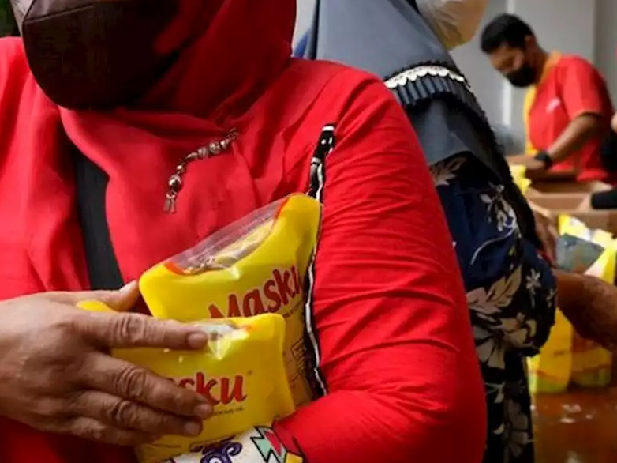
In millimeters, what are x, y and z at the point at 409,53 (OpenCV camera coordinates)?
(145, -256, 1340)

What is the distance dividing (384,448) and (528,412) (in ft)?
2.69

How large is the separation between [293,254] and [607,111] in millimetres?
3719

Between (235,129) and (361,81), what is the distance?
12 cm

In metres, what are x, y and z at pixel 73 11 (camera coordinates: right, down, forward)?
(-0.20, -0.18, 0.78)

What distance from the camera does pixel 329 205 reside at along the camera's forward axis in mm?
737

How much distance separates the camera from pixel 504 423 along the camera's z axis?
137 cm

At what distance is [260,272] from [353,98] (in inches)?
7.6

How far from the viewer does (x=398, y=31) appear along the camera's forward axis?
139 cm

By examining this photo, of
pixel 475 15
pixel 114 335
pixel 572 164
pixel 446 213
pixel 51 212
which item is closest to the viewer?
pixel 114 335

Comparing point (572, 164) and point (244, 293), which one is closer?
point (244, 293)

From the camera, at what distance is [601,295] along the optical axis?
148 cm

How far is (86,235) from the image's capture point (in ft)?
2.55

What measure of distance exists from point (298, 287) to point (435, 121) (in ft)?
1.95

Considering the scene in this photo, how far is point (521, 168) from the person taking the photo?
8.91 feet

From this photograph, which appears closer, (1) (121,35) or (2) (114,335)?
(2) (114,335)

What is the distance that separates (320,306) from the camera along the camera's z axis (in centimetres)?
70

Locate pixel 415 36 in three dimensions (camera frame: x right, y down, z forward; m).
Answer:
(0.16, -0.29, 1.37)

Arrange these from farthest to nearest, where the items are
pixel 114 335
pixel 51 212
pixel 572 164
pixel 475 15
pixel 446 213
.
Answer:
1. pixel 572 164
2. pixel 475 15
3. pixel 446 213
4. pixel 51 212
5. pixel 114 335

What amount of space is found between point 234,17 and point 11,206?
252mm

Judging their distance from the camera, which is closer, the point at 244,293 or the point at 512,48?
the point at 244,293

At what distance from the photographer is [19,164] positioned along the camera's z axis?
0.80 meters

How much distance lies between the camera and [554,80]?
4.16m
